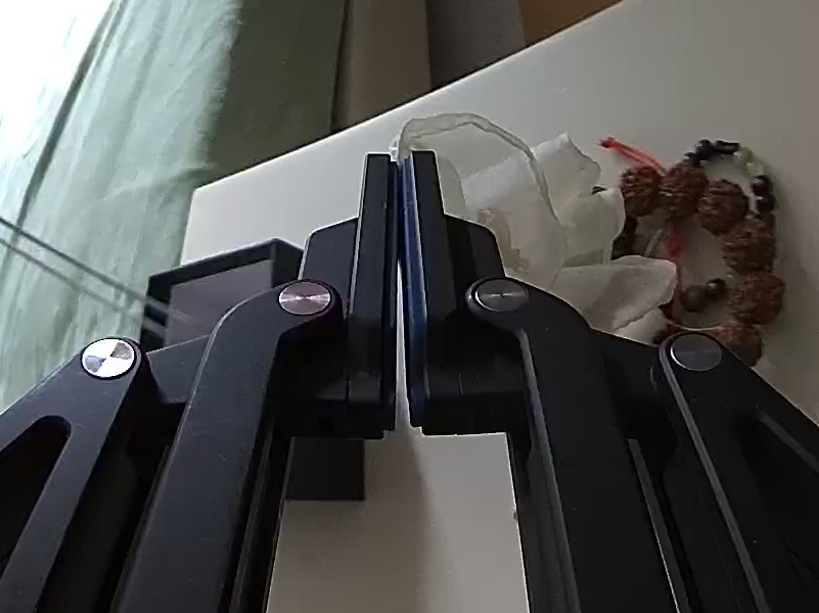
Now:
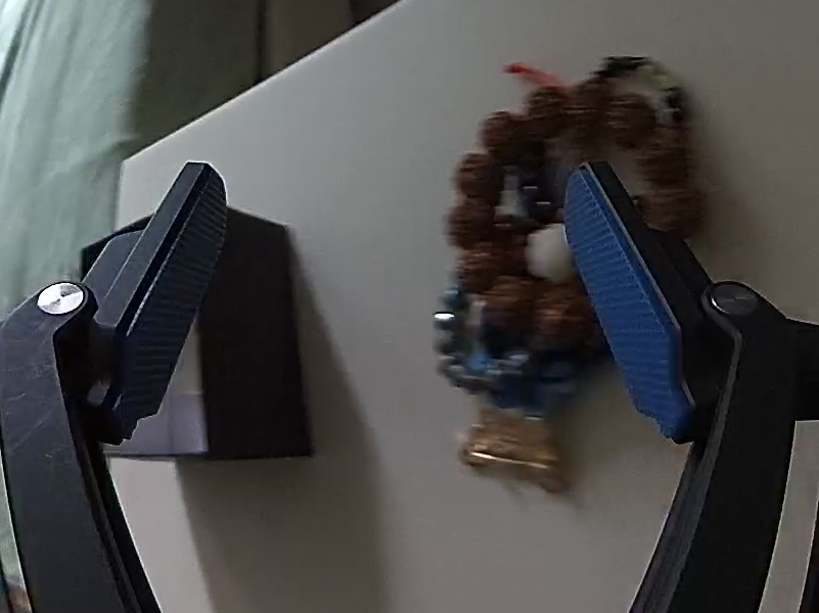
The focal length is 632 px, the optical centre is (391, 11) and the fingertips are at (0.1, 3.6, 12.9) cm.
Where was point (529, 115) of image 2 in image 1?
[622, 193]
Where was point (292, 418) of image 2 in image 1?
[353, 463]
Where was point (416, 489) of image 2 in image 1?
[466, 542]
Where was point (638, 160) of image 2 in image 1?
[724, 246]
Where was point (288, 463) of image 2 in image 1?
[343, 507]
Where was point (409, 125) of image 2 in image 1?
[498, 188]
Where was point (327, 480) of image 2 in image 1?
[375, 526]
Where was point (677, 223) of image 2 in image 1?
[756, 310]
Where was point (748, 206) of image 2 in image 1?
out of view
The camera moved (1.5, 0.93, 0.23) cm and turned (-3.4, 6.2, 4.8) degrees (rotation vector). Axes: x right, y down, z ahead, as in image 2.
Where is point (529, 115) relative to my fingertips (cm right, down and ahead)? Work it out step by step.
Same point in image 1: (622, 193)
Lens distortion: too large to triangulate
Depth ≈ 21.5 cm
Right of the camera = (x − centre x) × depth / focal length = (529 − 391) × 21.5 / 632 = 4.7 cm
Down from the camera = (y − centre y) × depth / focal length = (115 − 11) × 21.5 / 632 = 3.5 cm
From the fingertips = (right, down, depth) − fingertips = (4.7, 3.5, 21.5) − (0.1, 3.6, 12.9) = (4.6, -0.1, 8.6) cm
If I closed now, would that point be between the fingertips? no
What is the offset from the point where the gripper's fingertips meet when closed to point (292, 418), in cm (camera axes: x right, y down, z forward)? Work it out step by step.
Same point in image 1: (353, 463)
Lens distortion: too large to triangulate
Depth ≈ 22.1 cm
Right of the camera ≈ -4.1 cm
Down from the camera ≈ 16.9 cm
From the fingertips = (right, down, depth) − fingertips = (-4.1, 16.9, 22.1) − (0.1, 3.6, 12.9) = (-4.2, 13.3, 9.2) cm
If I closed now, would that point be between the fingertips? no
